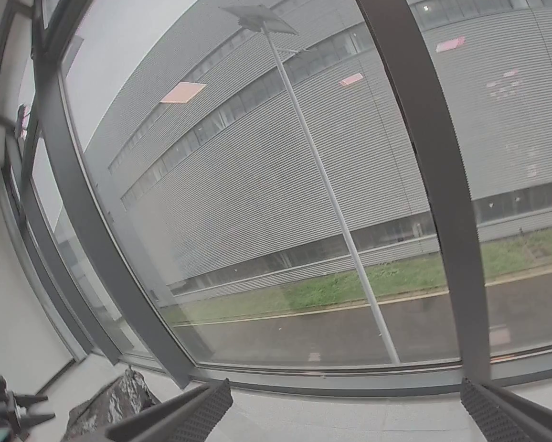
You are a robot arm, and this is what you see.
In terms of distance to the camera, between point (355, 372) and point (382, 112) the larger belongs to point (355, 372).
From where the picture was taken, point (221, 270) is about 918 millimetres away.
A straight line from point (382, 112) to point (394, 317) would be 549 millimetres long.
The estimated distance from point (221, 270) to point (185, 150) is 429 millimetres.
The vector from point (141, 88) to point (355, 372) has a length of 1286 millimetres.
